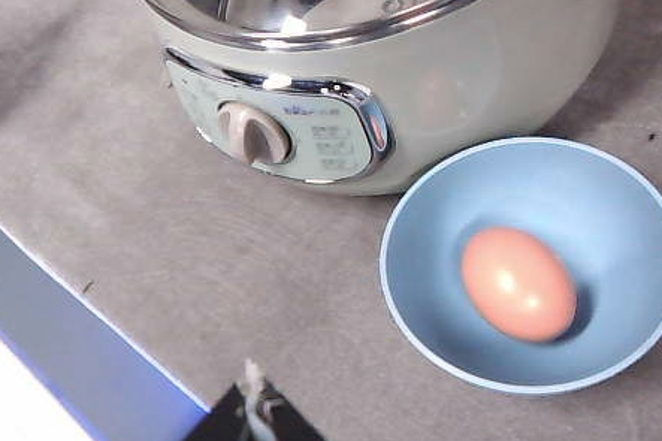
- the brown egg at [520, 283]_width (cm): 6
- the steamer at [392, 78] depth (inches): 11
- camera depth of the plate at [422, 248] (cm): 33
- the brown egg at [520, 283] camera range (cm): 30
